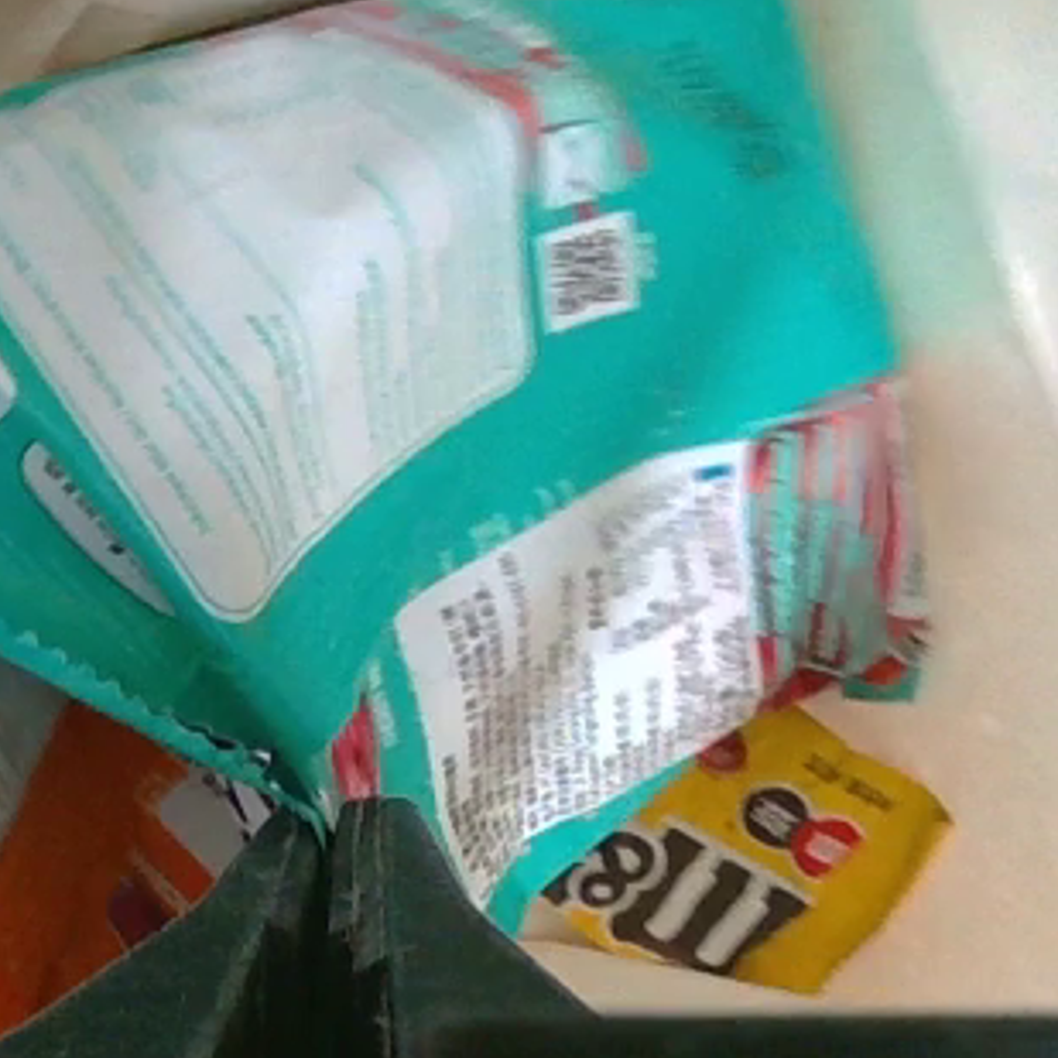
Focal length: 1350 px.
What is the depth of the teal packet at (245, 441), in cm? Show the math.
Physical size ≈ 8.9 cm
Edge pixels: (153, 57), (330, 792)
Size in the image = √((330 − 153)² + (792 − 57)²) = 756 px
Depth = focal length × physical size / size in the image = 1350 × 8.9 / 756 = 15.9 cm
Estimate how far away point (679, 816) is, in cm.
24.7
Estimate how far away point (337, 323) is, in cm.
15.4
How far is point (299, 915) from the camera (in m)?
0.114
